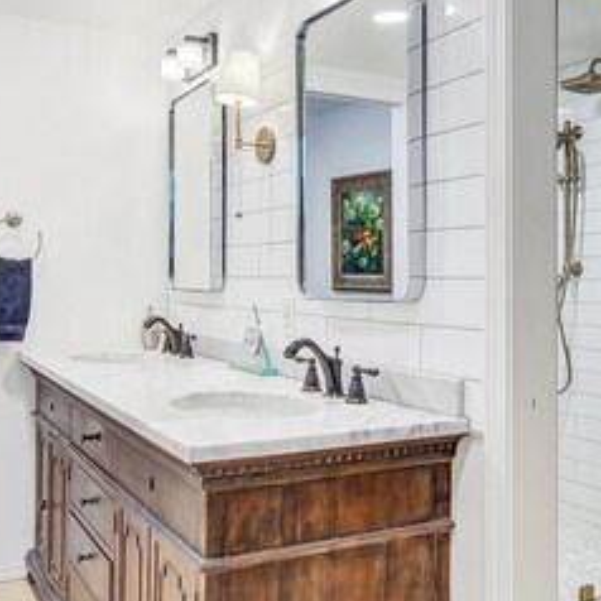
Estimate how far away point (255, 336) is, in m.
2.485
